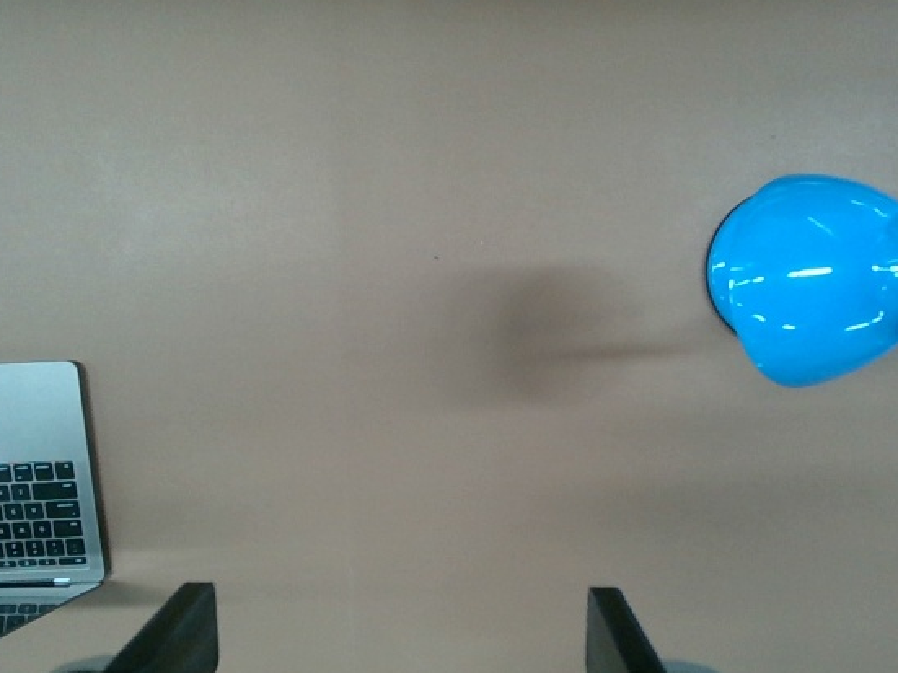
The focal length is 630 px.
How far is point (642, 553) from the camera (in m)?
0.596
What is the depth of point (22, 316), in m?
0.562
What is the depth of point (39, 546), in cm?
58.5
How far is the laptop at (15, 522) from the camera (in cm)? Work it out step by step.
True size ≈ 25.6 cm
Opposite edges: (15, 364), (15, 628)
Size in pixels = 628 − 364 = 264 px
Distance = focal length × true size ÷ size in pixels = 630 × 25.6 ÷ 264 = 61.1 cm
